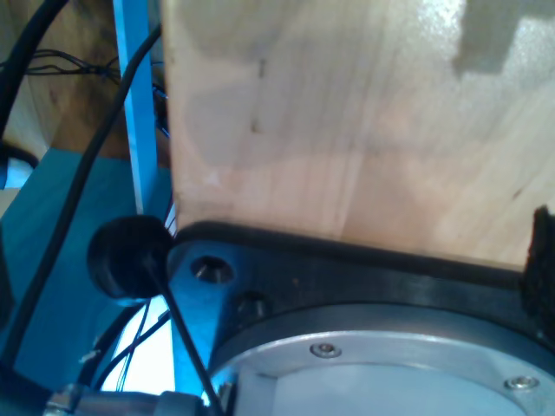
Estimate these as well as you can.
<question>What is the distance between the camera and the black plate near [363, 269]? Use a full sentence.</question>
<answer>The black plate near [363, 269] is at a depth of 13.3 cm.</answer>
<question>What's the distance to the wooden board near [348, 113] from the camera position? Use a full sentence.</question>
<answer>Measured from the camera, the wooden board near [348, 113] is 10.8 cm away.</answer>
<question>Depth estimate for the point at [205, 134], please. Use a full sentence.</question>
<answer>The point at [205, 134] appears at a camera distance of 11.5 cm.</answer>
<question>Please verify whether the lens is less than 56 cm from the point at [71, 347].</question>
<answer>No.</answer>
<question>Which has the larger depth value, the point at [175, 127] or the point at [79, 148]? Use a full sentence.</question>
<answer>Ranking the point at [175, 127] and the point at [79, 148] by depth, the farther comes out as the point at [79, 148].</answer>
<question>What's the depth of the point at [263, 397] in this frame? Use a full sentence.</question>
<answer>The depth of the point at [263, 397] is 15.1 cm.</answer>
